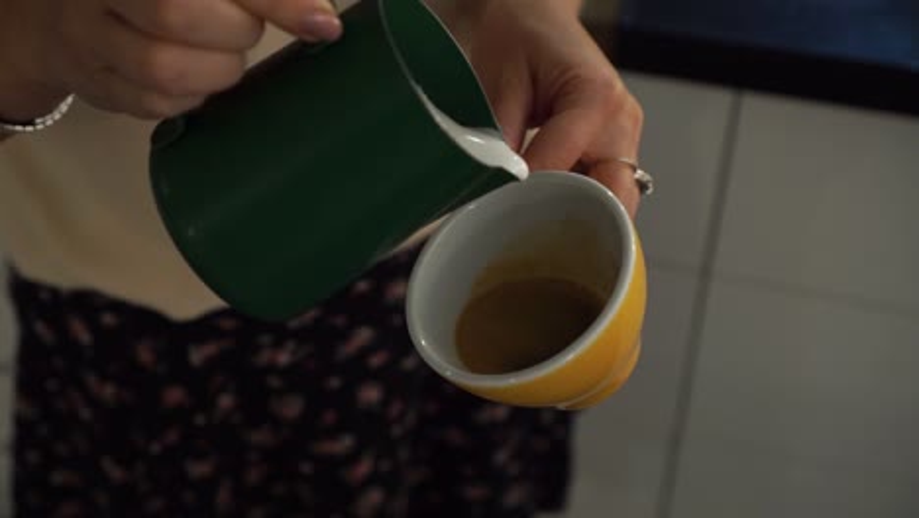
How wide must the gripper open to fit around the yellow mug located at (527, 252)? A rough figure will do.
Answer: 9 cm
